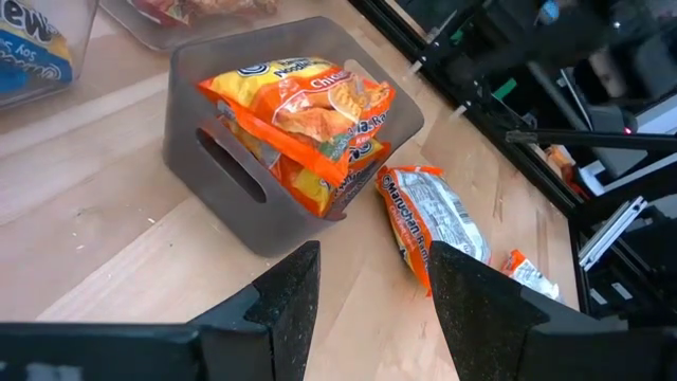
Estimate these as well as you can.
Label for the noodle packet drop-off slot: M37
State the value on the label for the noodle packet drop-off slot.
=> The label for the noodle packet drop-off slot reads M37.
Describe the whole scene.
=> A grey bin holding orange and yellow noodle packets sits on a light wooden table, with more packets lying to its right and clear containers at the upper left. Black gripper fingers reach in from the bottom edge, and dark equipment fills the upper right.
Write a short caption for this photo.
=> Gripper facing a bin of noodle packets
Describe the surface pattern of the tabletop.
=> The tabletop has a light wood grain with visible seams between its boards.
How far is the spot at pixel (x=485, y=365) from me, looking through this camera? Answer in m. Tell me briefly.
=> The camera is separated from the spot at pixel (x=485, y=365) by 0.071 m.
